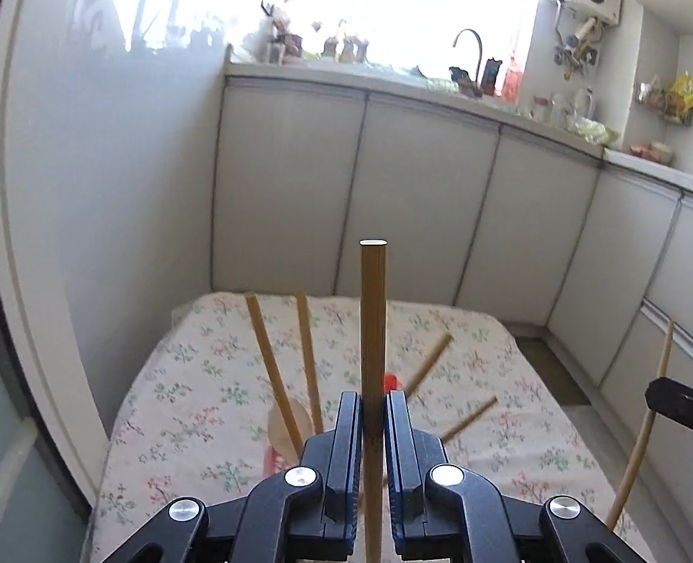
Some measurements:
> Give the depth of the wooden chopstick near (372, 315) relative to the camera.
1: 233 mm
2: 50 mm
3: 108 mm
3
> How far from the camera would you say the surface at (336, 43) is?
1: 1392 mm
2: 314 mm
3: 662 mm
1
> Which is the far one, the surface at (239, 403) or the surface at (119, 526)?
1: the surface at (119, 526)
2: the surface at (239, 403)
2
> i need the depth for the surface at (297, 176)
1: 1058 mm
2: 682 mm
1
> Could you estimate how far the surface at (573, 254) is from the camera?
1: 588 mm
2: 1182 mm
3: 1676 mm
4: 834 mm
2
